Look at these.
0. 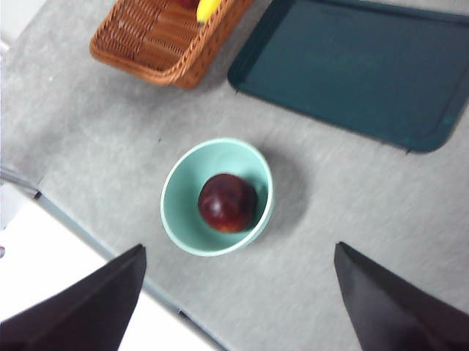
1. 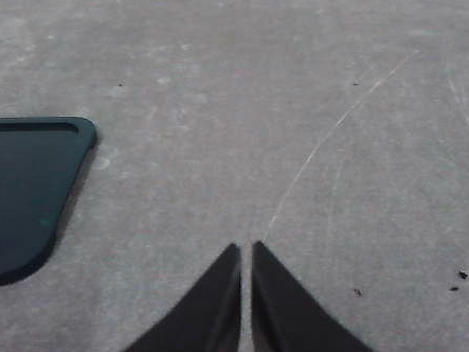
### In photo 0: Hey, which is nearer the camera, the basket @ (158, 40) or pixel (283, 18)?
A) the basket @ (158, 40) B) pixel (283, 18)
B)

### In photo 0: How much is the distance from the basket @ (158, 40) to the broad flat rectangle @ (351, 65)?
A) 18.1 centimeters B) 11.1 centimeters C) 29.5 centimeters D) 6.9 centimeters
C)

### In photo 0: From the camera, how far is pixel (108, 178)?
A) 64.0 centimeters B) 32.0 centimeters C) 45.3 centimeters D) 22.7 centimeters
C)

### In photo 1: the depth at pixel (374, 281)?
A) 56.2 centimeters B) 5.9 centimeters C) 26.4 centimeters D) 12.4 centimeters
C)

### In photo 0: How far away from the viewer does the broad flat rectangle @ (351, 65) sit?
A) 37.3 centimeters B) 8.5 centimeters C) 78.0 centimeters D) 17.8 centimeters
A)

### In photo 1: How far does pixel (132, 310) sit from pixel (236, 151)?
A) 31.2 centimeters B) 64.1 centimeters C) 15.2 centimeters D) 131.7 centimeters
C)

